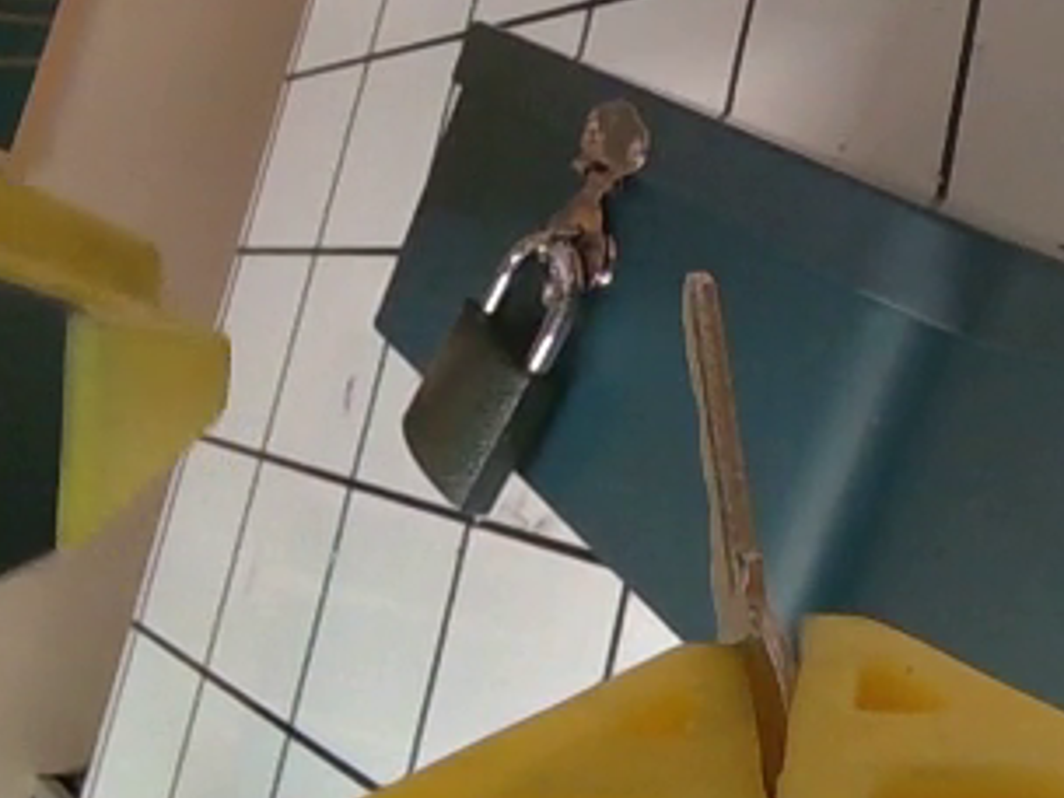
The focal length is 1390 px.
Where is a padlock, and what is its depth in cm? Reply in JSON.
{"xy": [491, 386], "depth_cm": 25.3}
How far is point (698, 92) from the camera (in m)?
0.469
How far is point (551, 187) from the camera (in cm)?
27.2
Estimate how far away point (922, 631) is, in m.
0.207
